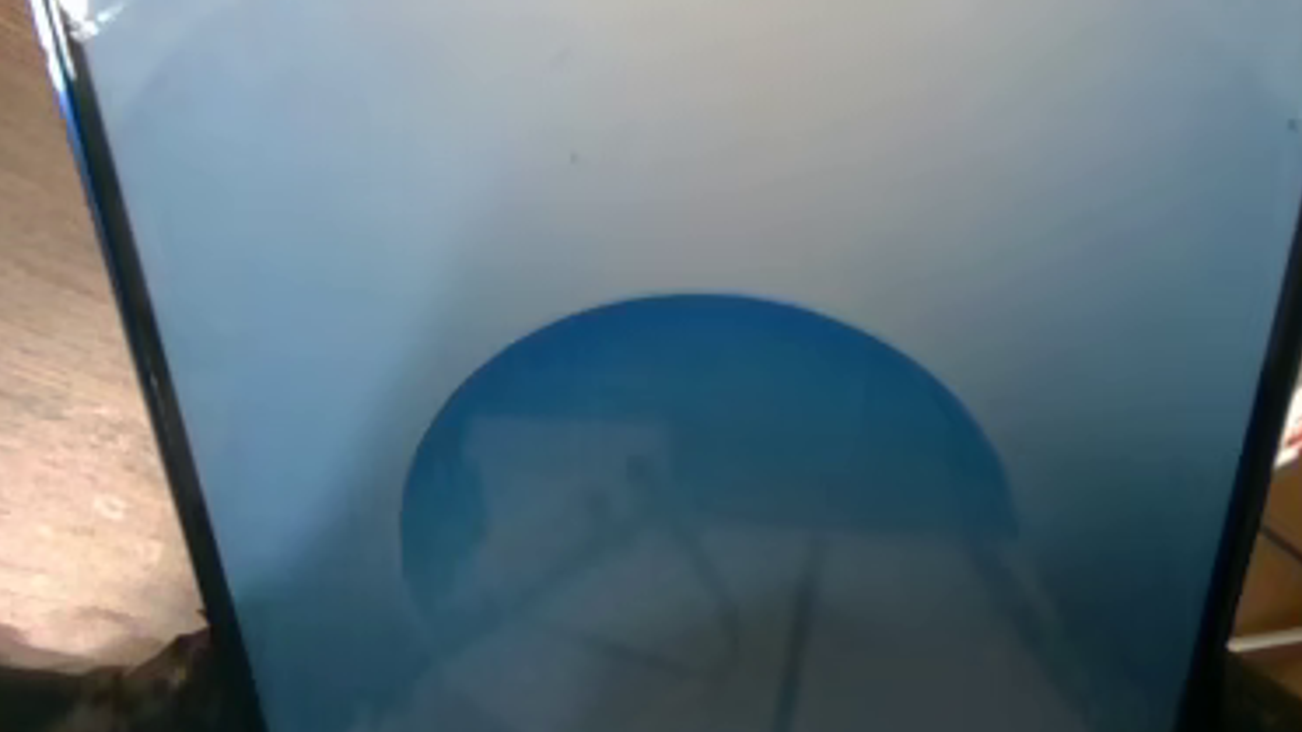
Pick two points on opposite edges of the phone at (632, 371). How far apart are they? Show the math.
True size ~ 7.4 cm
Endpoints: (141, 371), (1293, 371)
Apparent size = 1293 - 141 = 1152 px
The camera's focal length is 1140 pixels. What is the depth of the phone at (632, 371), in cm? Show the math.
Distance = focal length * true size / apparent size = 1140 * 7.4 / 1152 = 7.3 cm
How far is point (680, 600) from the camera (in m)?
0.08
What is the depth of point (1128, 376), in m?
0.07
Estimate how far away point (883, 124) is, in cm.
6.6
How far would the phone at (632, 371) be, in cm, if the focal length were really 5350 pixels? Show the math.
Distance = focal length * true size / apparent size = 5350 * 7.4 / 1152 = 34.4 cm
